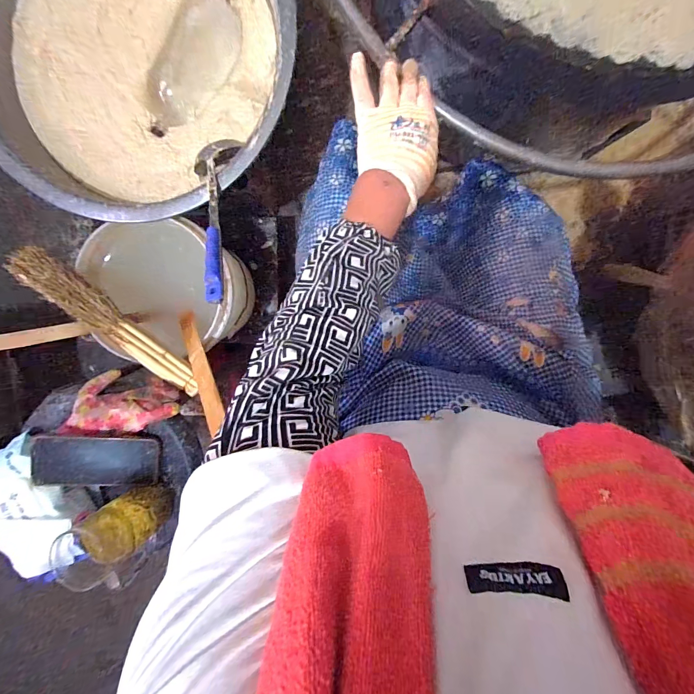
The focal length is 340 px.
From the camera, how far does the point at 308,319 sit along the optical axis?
29.2cm

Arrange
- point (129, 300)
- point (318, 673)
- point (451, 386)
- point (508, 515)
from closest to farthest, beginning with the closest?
point (318, 673), point (508, 515), point (451, 386), point (129, 300)

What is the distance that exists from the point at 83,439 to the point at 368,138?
56.6 cm

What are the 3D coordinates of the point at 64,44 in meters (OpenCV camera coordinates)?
(-0.478, -0.512, 0.578)

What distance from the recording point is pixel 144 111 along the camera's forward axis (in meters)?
0.59

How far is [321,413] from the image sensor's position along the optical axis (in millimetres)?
271

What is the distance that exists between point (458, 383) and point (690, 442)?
1.531 feet

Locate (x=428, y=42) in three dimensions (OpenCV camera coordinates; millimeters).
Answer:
(113, -426, 478)

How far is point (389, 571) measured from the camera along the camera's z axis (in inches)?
6.07

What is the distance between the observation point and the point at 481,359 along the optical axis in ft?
1.39

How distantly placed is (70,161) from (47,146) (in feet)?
0.18

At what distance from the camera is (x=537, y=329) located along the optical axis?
0.43m

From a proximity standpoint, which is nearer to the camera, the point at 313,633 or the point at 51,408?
the point at 313,633

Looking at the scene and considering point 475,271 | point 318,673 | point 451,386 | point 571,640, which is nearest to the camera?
point 318,673

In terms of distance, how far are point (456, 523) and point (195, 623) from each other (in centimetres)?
14.6

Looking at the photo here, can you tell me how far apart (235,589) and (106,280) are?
623mm

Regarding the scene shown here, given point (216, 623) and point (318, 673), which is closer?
point (318, 673)

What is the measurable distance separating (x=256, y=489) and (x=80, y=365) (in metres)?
1.01

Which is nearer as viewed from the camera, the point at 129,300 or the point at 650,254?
the point at 129,300

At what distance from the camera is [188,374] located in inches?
21.64

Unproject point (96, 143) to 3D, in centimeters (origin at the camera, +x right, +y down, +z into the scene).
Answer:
(-43.1, -35.1, 58.9)

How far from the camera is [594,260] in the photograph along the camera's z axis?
35.46 inches

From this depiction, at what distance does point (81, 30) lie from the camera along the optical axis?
578 mm
